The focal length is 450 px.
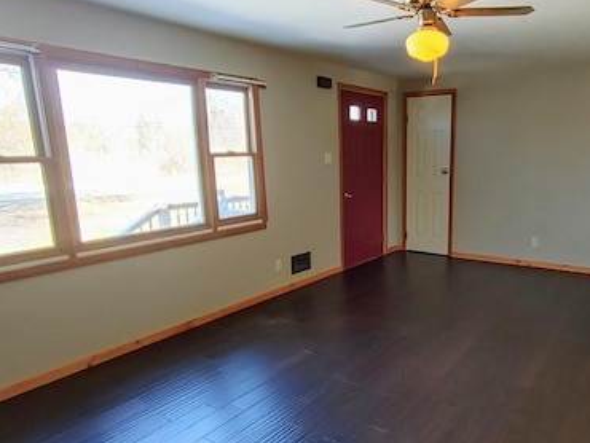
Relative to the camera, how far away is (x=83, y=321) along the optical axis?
127 inches

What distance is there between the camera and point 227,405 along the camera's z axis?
2614 mm

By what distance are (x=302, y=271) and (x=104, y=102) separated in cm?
234

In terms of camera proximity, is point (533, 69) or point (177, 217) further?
point (533, 69)

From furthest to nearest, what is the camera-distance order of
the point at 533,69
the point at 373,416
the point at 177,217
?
the point at 533,69 → the point at 177,217 → the point at 373,416

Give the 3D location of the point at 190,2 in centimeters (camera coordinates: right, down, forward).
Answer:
(-60, -133, 296)

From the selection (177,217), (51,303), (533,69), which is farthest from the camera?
(533,69)

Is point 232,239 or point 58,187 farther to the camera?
point 232,239

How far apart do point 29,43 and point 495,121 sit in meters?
4.37

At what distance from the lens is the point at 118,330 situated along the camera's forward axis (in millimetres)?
3391

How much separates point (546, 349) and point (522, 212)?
2480 mm

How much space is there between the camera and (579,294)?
3867 mm

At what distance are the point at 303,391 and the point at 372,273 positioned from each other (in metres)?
2.54

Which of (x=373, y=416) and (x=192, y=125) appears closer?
(x=373, y=416)

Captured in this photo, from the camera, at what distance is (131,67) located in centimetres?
335

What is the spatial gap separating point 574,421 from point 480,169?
365cm

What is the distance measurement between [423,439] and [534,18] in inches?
109

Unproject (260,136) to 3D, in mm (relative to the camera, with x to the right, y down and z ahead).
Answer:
(-266, -762, 4204)

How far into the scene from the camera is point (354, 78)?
5089 mm

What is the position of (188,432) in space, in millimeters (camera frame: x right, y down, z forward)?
(-520, 1093, 2401)

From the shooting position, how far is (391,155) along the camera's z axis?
575cm

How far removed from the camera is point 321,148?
4781 millimetres

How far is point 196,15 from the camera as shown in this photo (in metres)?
3.24
